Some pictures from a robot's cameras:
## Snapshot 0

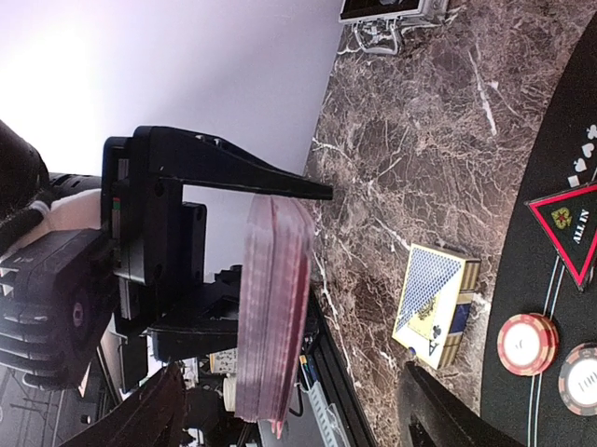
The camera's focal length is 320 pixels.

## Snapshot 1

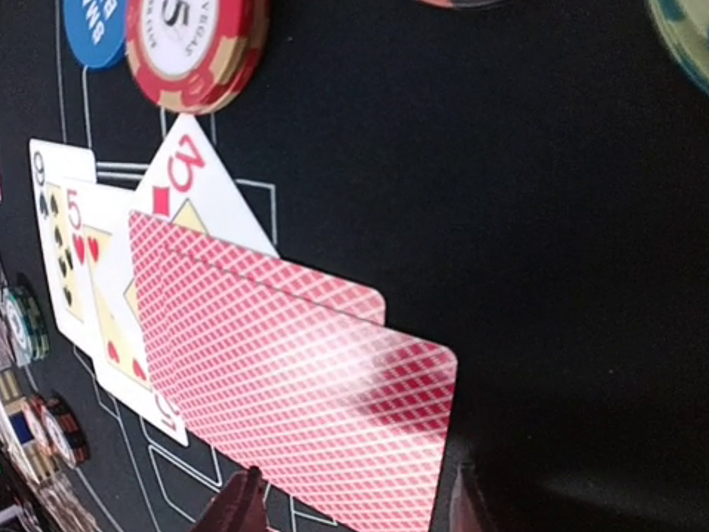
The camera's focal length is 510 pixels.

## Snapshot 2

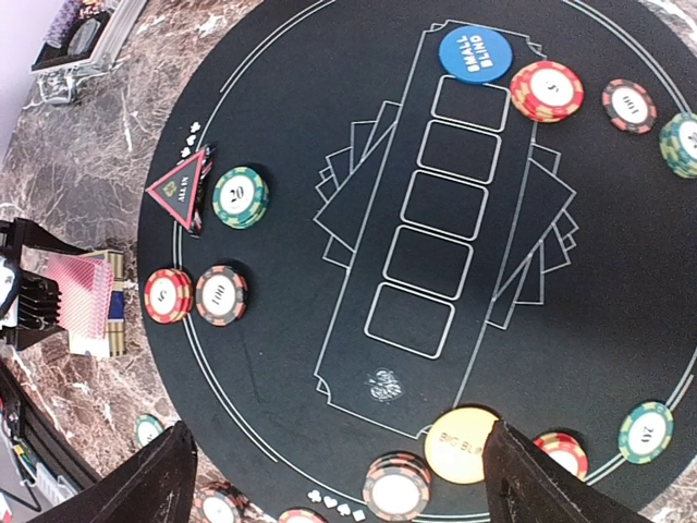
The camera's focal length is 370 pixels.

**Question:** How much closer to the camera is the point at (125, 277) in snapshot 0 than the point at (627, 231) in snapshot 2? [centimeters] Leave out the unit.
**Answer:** 4.4

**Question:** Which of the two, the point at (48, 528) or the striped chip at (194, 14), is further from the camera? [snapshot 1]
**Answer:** point at (48, 528)

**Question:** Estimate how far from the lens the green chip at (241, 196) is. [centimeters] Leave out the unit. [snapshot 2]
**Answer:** 24.2

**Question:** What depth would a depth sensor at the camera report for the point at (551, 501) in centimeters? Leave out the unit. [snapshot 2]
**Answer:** 5.7

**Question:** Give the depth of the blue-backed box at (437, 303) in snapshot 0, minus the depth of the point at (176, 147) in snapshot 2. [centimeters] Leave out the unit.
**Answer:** -5.5

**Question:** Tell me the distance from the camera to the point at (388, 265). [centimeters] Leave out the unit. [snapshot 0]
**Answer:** 32.4

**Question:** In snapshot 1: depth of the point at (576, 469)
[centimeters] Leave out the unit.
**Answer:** 8.1

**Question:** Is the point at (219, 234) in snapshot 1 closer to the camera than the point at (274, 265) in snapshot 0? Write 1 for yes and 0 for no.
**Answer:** 0

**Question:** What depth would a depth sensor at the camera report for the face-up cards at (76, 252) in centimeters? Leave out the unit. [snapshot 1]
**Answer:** 17.2

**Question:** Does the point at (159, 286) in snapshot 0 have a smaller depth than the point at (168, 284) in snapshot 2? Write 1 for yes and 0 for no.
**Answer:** 1

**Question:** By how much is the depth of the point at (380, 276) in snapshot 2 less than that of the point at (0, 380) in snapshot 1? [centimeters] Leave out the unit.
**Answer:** 9.3

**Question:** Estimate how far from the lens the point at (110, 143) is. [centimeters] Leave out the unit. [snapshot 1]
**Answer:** 13.7

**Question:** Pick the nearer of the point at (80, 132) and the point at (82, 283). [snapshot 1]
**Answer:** point at (80, 132)

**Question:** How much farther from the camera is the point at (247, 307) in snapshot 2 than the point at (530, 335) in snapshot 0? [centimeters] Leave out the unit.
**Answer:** 9.5

